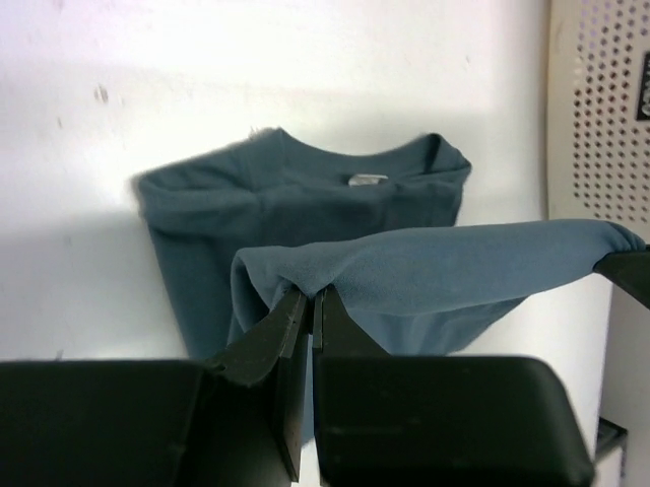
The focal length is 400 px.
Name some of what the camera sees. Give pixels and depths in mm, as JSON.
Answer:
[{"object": "teal t-shirt", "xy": [427, 269], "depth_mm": 166}]

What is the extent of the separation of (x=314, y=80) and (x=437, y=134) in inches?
4.78

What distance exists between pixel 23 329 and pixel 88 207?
0.245ft

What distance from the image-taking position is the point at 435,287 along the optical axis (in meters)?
0.17

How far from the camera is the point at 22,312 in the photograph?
213mm

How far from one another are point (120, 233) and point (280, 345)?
18.4 centimetres

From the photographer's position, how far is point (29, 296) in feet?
0.70

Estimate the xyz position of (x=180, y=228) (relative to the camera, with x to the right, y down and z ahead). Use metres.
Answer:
(-0.090, -0.012, 0.243)

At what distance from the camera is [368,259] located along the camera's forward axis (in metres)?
0.15

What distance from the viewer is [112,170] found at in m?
0.22

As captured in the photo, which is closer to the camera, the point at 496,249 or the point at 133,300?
the point at 496,249

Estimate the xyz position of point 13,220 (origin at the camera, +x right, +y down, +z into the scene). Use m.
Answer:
(-0.164, -0.015, 0.205)

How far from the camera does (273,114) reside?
268 mm

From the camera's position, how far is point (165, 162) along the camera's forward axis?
0.780ft

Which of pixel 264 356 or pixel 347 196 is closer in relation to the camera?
pixel 264 356

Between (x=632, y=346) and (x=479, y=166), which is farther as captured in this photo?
(x=632, y=346)

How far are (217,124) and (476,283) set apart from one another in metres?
0.18

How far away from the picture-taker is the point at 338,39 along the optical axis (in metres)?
0.28
